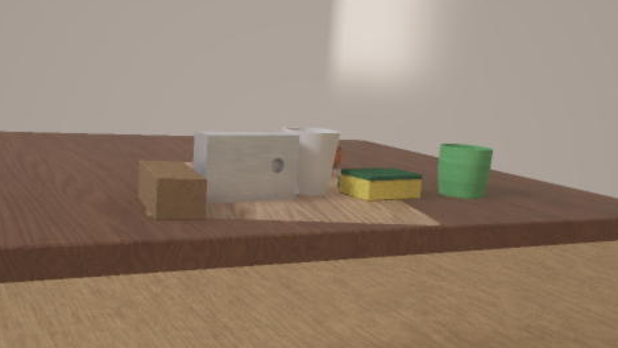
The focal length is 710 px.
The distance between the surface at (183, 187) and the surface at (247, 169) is 12.8 cm.
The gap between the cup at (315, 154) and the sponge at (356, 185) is 1.2 cm.
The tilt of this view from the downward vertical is 82°.
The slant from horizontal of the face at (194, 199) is 90°.
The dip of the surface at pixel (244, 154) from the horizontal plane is 90°.
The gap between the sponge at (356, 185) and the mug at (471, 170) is 5.5 cm.
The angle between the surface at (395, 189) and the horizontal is 89°.
